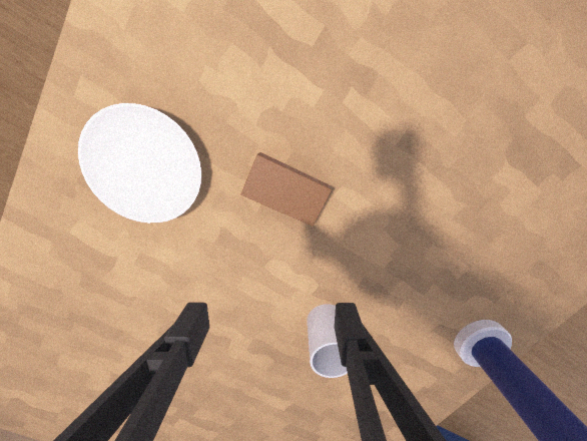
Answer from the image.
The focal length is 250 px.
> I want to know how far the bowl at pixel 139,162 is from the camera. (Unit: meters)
The z-distance from the camera to the bowl at pixel 139,162 is 0.325 meters.
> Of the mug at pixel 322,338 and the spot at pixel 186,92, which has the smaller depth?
Looking at the mug at pixel 322,338 and the spot at pixel 186,92, the camera sits closer to the spot at pixel 186,92.
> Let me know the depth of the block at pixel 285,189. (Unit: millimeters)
Measured from the camera, the block at pixel 285,189 is 307 millimeters away.
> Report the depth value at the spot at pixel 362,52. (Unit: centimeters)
The spot at pixel 362,52 sits 28.5 centimeters from the camera.
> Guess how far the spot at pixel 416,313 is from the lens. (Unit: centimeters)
The spot at pixel 416,313 appears at a camera distance of 41.5 centimeters.
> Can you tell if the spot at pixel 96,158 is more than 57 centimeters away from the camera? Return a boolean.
False
